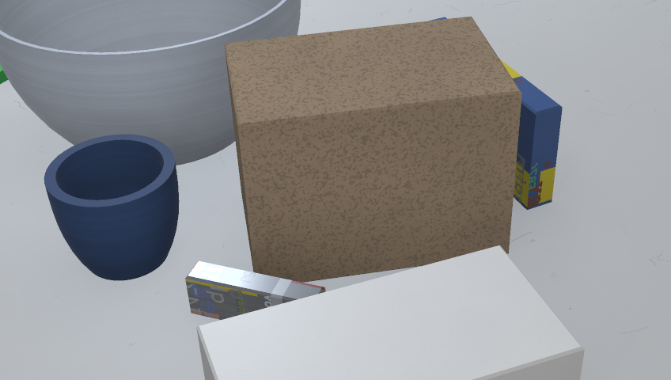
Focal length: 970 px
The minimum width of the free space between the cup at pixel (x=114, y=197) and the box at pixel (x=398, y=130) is 2.5 cm.
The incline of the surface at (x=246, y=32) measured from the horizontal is 89°.
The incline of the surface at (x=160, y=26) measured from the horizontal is 61°.
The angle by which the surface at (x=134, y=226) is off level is 87°.
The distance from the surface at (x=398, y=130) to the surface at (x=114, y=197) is 12.9 cm.
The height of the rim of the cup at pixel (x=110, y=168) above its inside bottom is 3.9 cm.
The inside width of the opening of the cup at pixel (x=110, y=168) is 4.1 cm.
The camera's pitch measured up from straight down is 55°.
